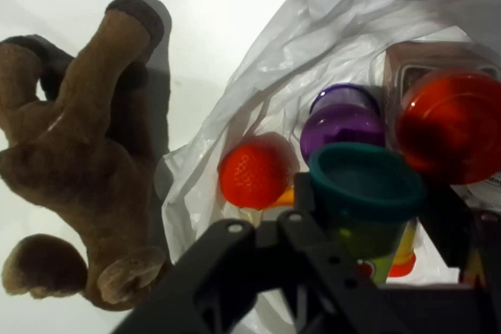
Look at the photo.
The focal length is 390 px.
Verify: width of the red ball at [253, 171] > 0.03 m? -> yes
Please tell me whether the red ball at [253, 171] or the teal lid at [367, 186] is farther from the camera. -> the red ball
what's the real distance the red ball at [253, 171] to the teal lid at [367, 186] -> 9.6 cm
